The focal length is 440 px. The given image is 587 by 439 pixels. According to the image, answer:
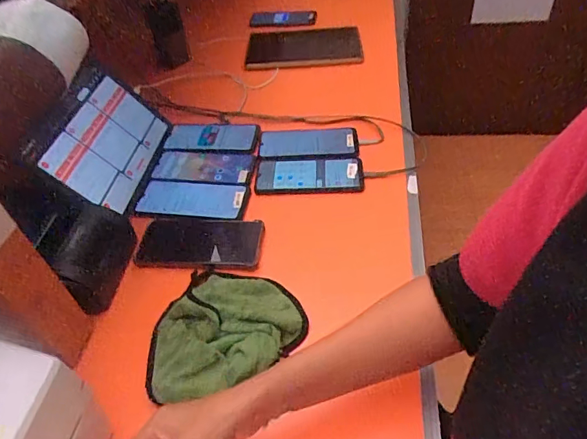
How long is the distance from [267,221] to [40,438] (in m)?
0.386

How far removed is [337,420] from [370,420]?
0.123ft

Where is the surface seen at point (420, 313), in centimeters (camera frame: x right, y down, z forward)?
(11.4, 8.5, 40.0)

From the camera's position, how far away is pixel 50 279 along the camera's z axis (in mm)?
455

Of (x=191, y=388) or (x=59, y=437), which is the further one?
(x=191, y=388)

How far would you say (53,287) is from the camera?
45.6 centimetres

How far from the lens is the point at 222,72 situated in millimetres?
966

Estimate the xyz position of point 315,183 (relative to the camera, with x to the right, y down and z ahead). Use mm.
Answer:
(34, -55, 684)

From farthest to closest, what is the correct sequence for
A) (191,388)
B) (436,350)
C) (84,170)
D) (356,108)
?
(356,108), (84,170), (191,388), (436,350)

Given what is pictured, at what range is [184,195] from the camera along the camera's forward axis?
2.231ft

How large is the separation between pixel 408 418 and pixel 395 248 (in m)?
0.249

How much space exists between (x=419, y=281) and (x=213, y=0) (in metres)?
0.682

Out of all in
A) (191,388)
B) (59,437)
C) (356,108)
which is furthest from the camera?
(356,108)

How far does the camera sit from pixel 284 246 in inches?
25.97

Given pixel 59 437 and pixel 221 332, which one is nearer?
pixel 59 437

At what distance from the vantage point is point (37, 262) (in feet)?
1.441

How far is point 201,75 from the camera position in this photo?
0.970 meters

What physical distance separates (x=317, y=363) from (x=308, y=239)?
0.949 ft

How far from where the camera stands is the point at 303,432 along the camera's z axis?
0.480 m

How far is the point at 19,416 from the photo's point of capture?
12.92 inches

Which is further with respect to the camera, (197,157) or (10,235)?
(197,157)

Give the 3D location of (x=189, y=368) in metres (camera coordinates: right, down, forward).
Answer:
(-0.108, 0.155, 0.461)

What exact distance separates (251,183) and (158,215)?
5.85 inches
